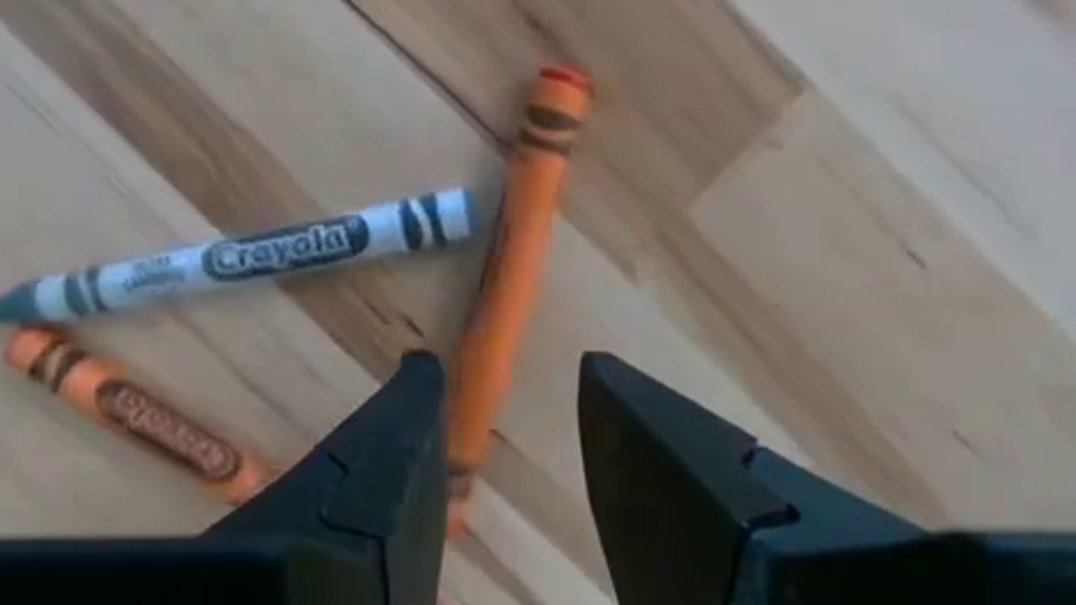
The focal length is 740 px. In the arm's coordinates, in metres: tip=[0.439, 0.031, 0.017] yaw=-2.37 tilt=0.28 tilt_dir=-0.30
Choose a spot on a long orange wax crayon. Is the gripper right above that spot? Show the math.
Long orange wax crayon: pixel (512, 256)
Spot straight below the gripper: (528, 351)
Error right in the picture: about -0.002 m
Error up in the picture: about 0.016 m
Picture right, in the arm's axes = (cos(yaw), sin(yaw)) = (cos(-2.37), sin(-2.37)) = (-0.717, -0.697)
Picture up, in the arm's axes = (-sin(yaw), cos(yaw)) = (0.697, -0.717)
Move = error right * picture right + error up * picture up = -0.002 * (-0.717, -0.697) + 0.016 * (0.697, -0.717) = (0.013, -0.010) m
Goal = tip + move = (0.439, 0.031) + (0.013, -0.010) = (0.452, 0.021) m
Length of the move = sqrt(0.013^2 + (-0.010)^2) = 0.016 m
Lined up (within 0.02 m)? 0.016 < 0.02, so yes
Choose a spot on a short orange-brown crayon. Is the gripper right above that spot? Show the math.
Short orange-brown crayon: pixel (131, 407)
Spot straight below the gripper: (528, 351)
Error right in the picture: about -0.070 m
Error up in the picture: about -0.012 m
Picture right, in the arm's axes = (cos(yaw), sin(yaw)) = (cos(-2.37), sin(-2.37)) = (-0.717, -0.697)
Picture up, in the arm's axes = (-sin(yaw), cos(yaw)) = (0.697, -0.717)
Move = error right * picture right + error up * picture up = -0.070 * (-0.717, -0.697) + (-0.012) * (0.697, -0.717) = (0.042, 0.057) m
Goal = tip + move = (0.439, 0.031) + (0.042, 0.057) = (0.481, 0.088) m
Length of the move = sqrt(0.042^2 + 0.057^2) = 0.071 m
Lined up (within 0.02 m)? 0.071 >= 0.02, so no
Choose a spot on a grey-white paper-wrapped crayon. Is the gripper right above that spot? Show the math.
Grey-white paper-wrapped crayon: pixel (245, 256)
Spot straight below the gripper: (528, 351)
Error right in the picture: about -0.047 m
Error up in the picture: about 0.016 m
Picture right, in the arm's axes = (cos(yaw), sin(yaw)) = (cos(-2.37), sin(-2.37)) = (-0.717, -0.697)
Picture up, in the arm's axes = (-sin(yaw), cos(yaw)) = (0.697, -0.717)
Move = error right * picture right + error up * picture up = -0.047 * (-0.717, -0.697) + 0.016 * (0.697, -0.717) = (0.045, 0.021) m
Goal = tip + move = (0.439, 0.031) + (0.045, 0.021) = (0.484, 0.052) m
Length of the move = sqrt(0.045^2 + 0.021^2) = 0.050 m
Lined up (within 0.02 m)? 0.050 >= 0.02, so no
